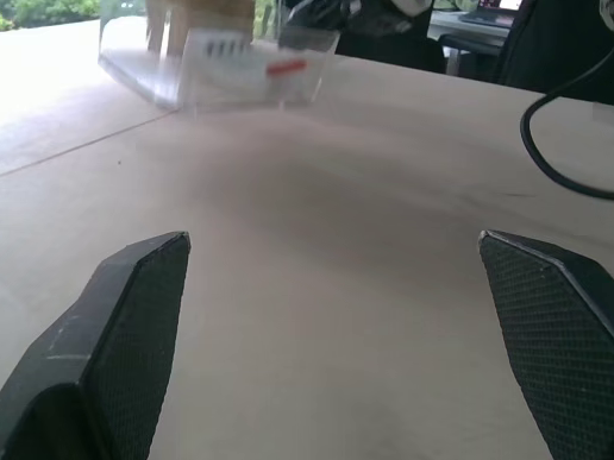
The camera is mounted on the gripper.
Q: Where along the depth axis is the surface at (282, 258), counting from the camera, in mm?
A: The depth is 229 mm.
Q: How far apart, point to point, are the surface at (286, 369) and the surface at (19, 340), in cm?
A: Estimated: 9.7 cm.
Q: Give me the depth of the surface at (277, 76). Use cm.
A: It's roughly 44.5 cm from the lens.
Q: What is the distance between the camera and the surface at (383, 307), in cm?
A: 20.6 cm, roughly.
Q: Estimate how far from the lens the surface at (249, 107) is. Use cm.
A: Depth: 41.8 cm.
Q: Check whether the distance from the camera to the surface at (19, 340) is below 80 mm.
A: No
